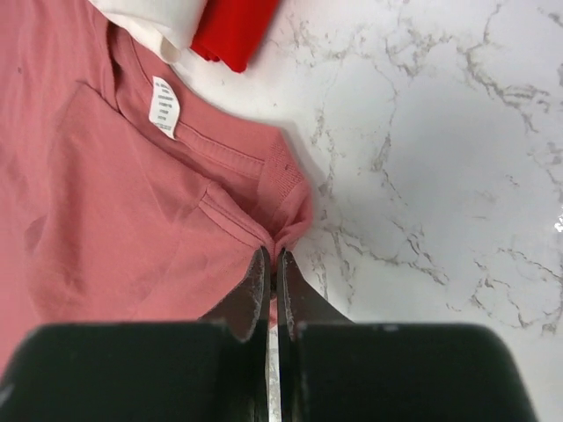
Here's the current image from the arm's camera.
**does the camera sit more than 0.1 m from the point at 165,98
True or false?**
True.

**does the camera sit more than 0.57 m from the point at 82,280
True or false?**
False.

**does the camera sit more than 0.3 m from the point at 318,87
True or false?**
False.

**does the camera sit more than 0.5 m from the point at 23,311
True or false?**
False.

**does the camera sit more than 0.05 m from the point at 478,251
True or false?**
True.

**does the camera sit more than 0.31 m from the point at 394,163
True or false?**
False.

